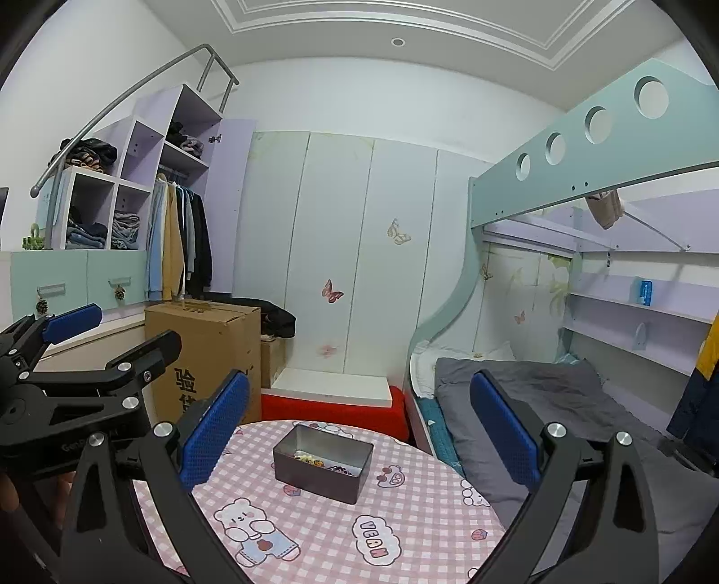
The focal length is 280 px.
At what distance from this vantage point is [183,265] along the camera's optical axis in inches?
46.41

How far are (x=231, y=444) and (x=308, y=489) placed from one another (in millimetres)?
184

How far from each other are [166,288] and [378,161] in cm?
133.8

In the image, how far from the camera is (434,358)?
1524 mm

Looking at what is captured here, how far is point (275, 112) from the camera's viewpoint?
4.869 feet

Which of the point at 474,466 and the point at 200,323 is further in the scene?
the point at 200,323

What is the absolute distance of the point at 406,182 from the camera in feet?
5.016

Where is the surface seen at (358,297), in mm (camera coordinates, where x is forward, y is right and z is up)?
(1600, 1, -25)

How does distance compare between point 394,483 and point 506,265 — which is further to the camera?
point 506,265

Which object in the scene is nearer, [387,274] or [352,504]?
[352,504]

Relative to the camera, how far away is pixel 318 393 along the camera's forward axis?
1.348 m

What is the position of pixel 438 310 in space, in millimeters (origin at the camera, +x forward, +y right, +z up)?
(1600, 474, -106)

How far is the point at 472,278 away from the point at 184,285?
1.610m

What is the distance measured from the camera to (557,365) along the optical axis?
4.209 ft

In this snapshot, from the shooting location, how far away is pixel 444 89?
4.839ft

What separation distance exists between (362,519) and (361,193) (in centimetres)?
152.6

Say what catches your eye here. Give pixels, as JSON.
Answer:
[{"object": "jewelry", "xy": [317, 462]}]

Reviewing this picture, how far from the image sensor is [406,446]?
50.8 cm
